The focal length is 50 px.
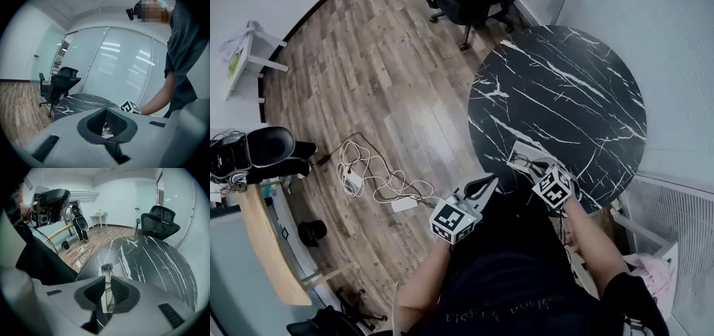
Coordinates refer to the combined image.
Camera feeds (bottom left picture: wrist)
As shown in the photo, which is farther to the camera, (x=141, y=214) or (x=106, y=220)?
(x=106, y=220)

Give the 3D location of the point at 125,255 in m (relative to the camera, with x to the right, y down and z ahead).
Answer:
(0.103, 0.020, 0.245)

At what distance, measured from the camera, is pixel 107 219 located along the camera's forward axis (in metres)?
2.677

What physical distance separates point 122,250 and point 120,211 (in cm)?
269.6

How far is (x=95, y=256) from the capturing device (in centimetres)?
26.3

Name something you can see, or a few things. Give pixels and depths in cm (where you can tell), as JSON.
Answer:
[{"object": "glasses", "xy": [108, 296]}, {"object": "case", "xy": [116, 272], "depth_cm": 18.4}, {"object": "table", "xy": [157, 260]}]

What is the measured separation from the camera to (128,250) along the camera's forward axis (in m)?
0.265

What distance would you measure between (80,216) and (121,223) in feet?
6.775

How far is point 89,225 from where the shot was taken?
2.747 m

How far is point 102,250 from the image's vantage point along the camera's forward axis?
291 millimetres

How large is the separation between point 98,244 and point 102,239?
340mm

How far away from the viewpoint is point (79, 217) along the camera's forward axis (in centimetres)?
119.4

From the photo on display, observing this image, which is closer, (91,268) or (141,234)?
(91,268)

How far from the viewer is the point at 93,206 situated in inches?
93.52

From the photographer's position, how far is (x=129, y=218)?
201.8cm

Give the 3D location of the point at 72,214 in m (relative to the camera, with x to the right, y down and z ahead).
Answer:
(-0.977, -1.083, 1.066)

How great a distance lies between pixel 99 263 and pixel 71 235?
2780 millimetres

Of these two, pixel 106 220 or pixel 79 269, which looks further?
pixel 106 220
